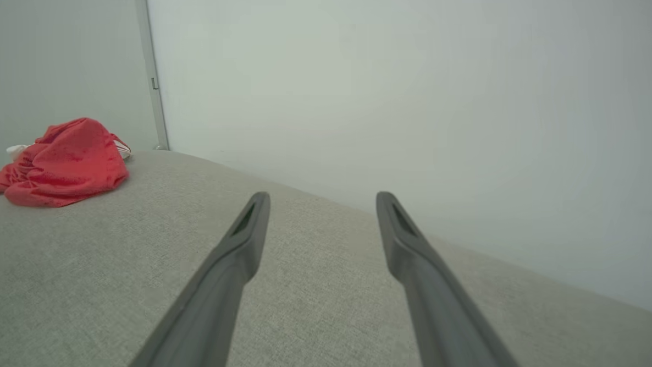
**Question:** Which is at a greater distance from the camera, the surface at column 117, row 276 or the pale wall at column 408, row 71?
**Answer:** It's the pale wall at column 408, row 71.

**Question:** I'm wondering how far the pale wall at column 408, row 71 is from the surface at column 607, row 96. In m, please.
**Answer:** They're about 0.299 metres apart.

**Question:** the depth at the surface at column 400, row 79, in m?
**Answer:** About 0.512 metres from the camera.

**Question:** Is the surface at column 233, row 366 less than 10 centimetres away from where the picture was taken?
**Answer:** no

